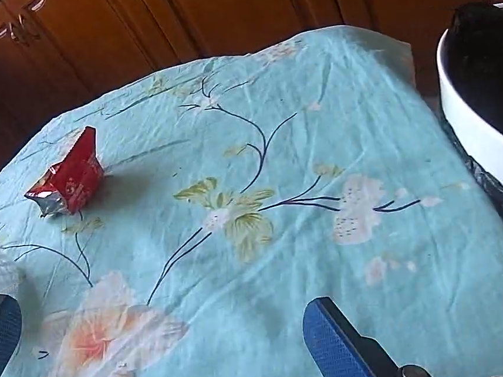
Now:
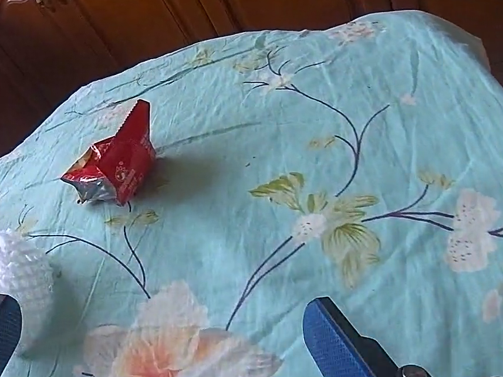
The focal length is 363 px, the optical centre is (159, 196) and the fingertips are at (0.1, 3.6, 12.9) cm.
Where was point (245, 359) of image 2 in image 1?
[160, 327]
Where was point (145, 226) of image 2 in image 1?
[91, 231]
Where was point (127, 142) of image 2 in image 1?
[77, 162]
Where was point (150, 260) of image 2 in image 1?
[94, 257]
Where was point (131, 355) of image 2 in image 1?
[76, 332]
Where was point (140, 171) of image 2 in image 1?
[87, 186]
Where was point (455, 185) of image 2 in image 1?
[344, 173]
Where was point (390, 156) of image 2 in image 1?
[291, 155]
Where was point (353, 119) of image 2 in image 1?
[264, 128]
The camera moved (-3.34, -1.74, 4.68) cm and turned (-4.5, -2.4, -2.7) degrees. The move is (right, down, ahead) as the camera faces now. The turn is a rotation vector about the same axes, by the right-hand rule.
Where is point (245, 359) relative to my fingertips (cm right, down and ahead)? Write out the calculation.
In image 1: (160, 327)
Lens distortion: too large to triangulate
Depth ≈ 15.0 cm
Right of the camera ≈ 3.9 cm
Down from the camera ≈ 7.4 cm
Offset = (right, down, depth) - fingertips = (3.9, 7.4, 15.0) - (0.1, 3.6, 12.9) = (3.8, 3.8, 2.1) cm
Between the fingers? no
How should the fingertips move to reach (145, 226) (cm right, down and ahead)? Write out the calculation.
In image 1: (91, 231)
Lens distortion: small
Without the rotation = (91, 231) rotated by (4.5, 2.4, 2.7) degrees = (106, 199)
Shift in x = 106 - 145 = -39 px
Pixels from centre = 106 - 159 = -53 px
Depth = (focal length * move right - pixels from centre * move ahead) / shift = (363 * (-3.34) - (-53) * 4.68) / (-39) = (-1212.42 - (-248.04)) / (-39) = -964.38 / (-39) = 24.7 cm
Right of the camera = (x - centre x) * depth / focal length = (145 - 159) * 24.7 / 363 = -1.0 cm
Down from the camera = (y - centre y) * depth / focal length = (226 - 196) * 24.7 / 363 = 2.0 cm
Offset = (right, down, depth) - fingertips = (-1.0, 2.0, 24.7) - (0.1, 3.6, 12.9) = (-1.1, -1.6, 11.8) cm
Between the fingers? no
